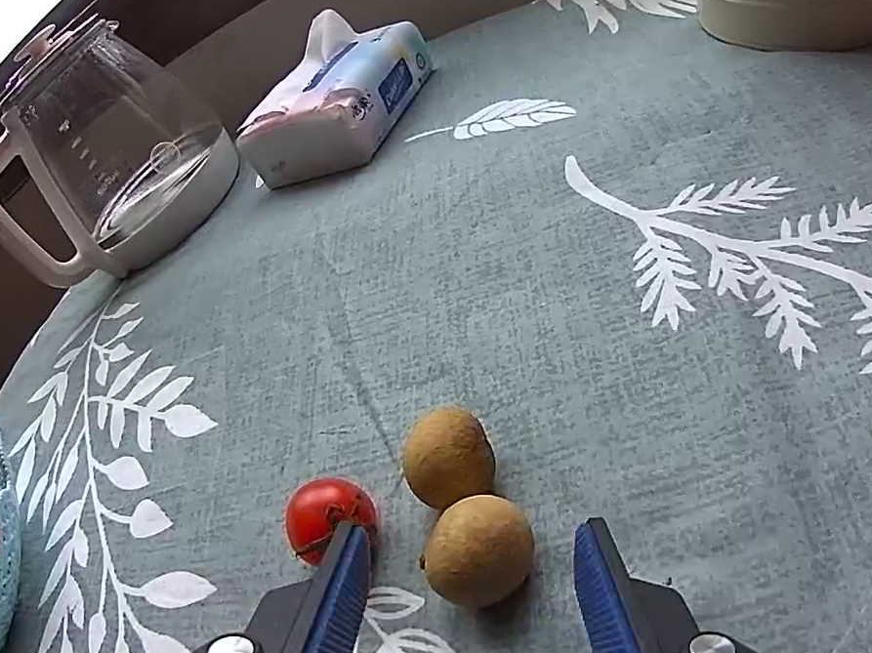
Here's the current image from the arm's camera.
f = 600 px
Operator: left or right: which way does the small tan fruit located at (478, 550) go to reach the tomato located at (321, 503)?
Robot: left
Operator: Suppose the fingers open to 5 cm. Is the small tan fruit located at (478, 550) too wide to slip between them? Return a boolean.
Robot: false
